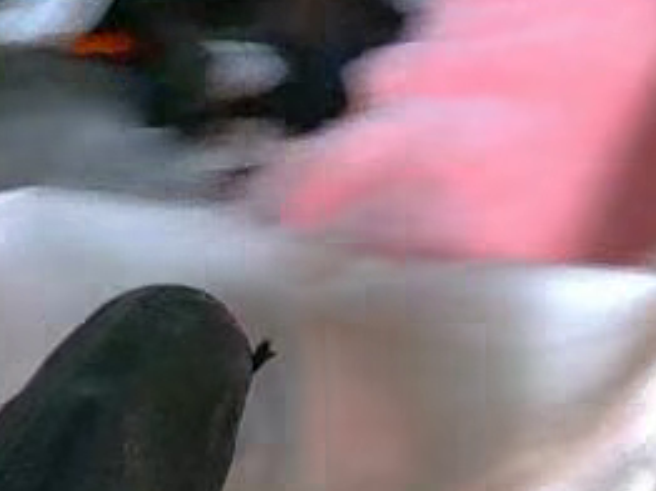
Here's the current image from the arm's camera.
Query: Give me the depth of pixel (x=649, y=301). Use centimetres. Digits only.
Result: 18.5
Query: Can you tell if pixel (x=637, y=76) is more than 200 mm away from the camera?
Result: yes
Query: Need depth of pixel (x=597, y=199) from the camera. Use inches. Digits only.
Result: 13.4
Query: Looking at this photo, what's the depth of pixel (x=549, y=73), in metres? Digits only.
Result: 0.361
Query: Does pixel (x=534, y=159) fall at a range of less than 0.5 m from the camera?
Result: yes
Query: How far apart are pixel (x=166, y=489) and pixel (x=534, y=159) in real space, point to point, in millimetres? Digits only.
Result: 284
